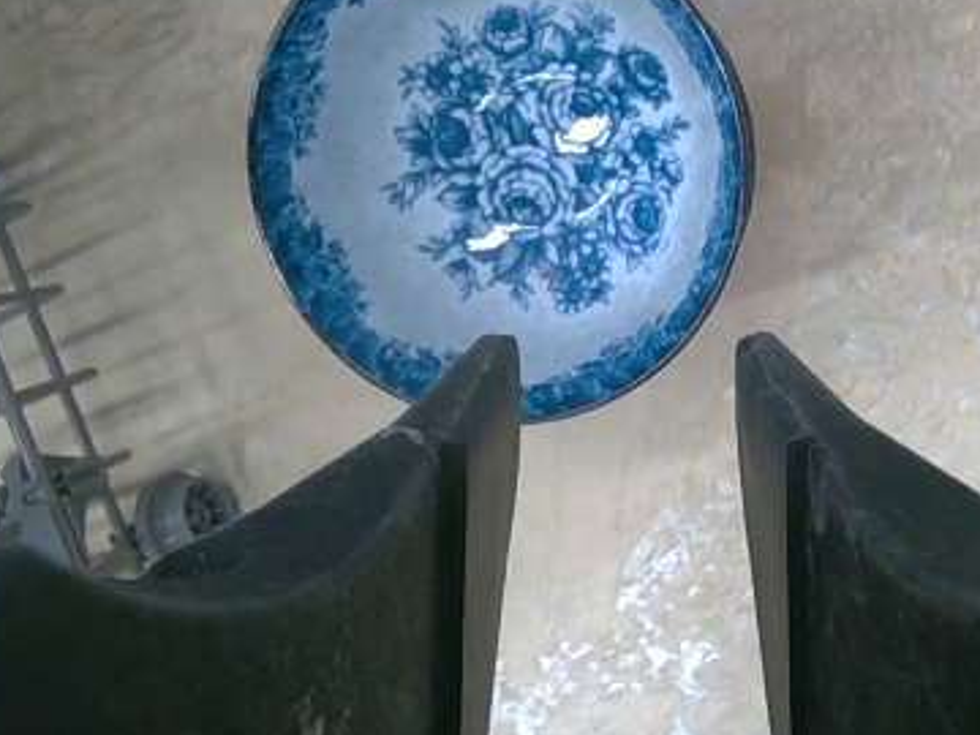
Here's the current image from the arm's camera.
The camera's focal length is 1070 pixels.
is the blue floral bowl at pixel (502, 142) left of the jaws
Yes.
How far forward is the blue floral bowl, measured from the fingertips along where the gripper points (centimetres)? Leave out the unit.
11.8
